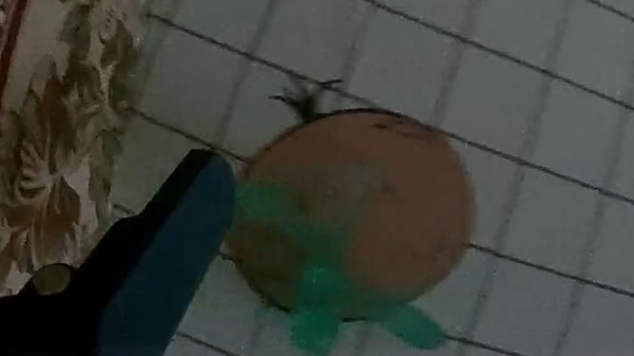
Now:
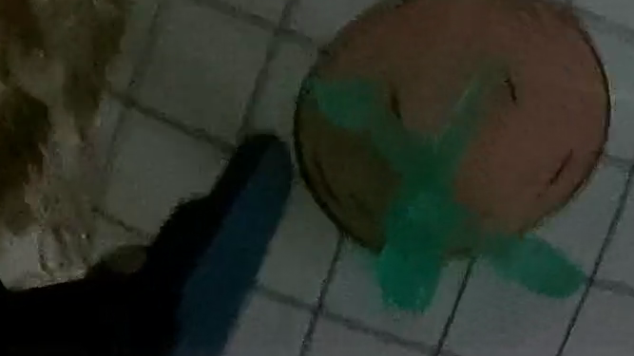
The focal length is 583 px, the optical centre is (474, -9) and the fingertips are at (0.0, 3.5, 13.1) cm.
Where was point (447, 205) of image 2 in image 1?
[340, 280]
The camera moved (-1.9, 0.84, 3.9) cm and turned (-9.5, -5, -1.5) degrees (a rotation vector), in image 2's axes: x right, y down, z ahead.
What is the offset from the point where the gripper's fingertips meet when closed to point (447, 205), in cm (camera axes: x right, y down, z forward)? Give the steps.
In image 1: (340, 280)
Lens distortion: too large to triangulate
Depth by eye ≈ 12.2 cm
Right of the camera ≈ -0.6 cm
Down from the camera ≈ 4.7 cm
Offset = (right, down, depth) - fingertips = (-0.6, 4.7, 12.2) - (0.0, 3.5, 13.1) = (-0.6, 1.2, -0.9) cm
Between the fingers? yes
